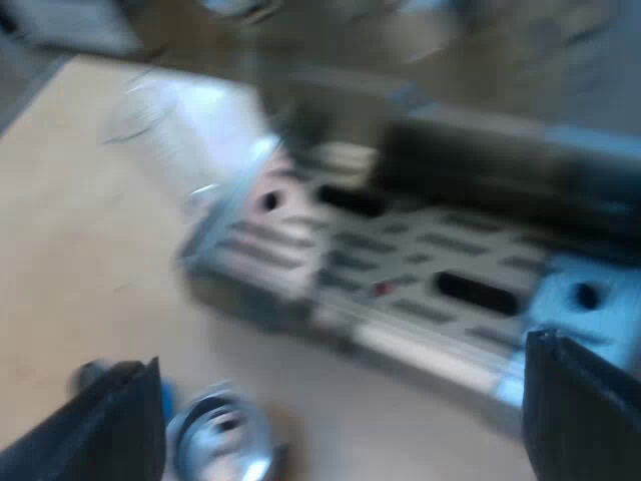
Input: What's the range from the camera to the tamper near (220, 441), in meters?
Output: 0.362 meters
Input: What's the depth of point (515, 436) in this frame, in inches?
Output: 14.1 inches
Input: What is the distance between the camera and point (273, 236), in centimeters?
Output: 42.2 centimeters
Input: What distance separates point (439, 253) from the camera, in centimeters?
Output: 37.6 centimeters
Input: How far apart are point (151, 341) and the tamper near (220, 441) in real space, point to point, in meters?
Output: 0.143 meters
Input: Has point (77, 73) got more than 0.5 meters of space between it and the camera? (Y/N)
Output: Y
